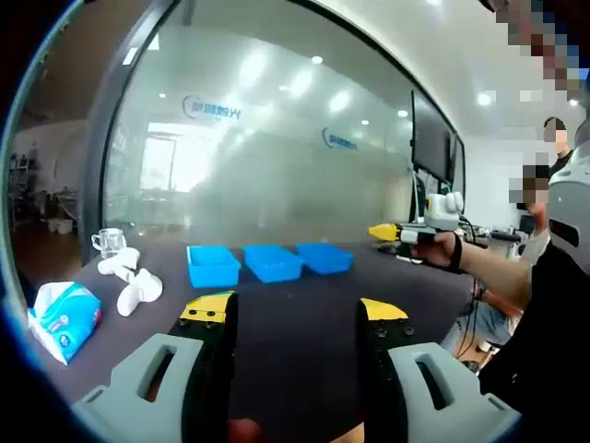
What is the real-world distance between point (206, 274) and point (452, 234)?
19.81 inches

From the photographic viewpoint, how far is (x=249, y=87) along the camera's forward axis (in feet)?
2.19

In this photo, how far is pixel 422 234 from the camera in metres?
0.30

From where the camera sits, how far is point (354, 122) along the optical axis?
989 millimetres

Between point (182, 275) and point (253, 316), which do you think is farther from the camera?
point (182, 275)

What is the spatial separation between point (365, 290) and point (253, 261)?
294mm

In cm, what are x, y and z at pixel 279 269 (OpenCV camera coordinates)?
(-4.9, 13.7, 46.2)

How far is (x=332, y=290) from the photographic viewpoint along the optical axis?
442 mm

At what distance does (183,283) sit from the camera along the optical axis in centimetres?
36.3

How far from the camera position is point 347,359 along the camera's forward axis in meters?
0.21

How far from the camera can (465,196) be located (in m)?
2.56

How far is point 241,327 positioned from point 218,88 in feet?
2.59

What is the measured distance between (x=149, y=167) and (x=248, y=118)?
1.394ft

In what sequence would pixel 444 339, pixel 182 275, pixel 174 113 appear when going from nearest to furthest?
1. pixel 444 339
2. pixel 182 275
3. pixel 174 113

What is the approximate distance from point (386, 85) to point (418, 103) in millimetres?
661

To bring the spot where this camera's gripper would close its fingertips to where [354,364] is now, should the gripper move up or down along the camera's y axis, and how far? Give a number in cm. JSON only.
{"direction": "down", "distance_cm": 15.2}

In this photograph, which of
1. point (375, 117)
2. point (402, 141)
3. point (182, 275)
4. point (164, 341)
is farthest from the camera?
point (402, 141)

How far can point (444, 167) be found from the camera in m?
0.92

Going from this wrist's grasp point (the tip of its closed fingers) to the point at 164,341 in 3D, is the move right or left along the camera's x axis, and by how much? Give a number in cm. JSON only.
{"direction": "left", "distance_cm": 5.5}

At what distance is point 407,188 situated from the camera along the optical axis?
53.56 inches

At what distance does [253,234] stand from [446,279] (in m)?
0.75

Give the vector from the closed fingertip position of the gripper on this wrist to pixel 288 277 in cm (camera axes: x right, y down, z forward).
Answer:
(-2.8, 11.1, 35.6)

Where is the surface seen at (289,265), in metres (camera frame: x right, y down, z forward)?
(-0.028, 0.128, 0.475)

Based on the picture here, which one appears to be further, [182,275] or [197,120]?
[197,120]

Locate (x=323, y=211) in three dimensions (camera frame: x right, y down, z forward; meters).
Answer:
(0.112, -0.010, 0.943)

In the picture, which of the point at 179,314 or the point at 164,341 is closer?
the point at 164,341

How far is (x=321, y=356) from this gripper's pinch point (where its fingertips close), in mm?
175
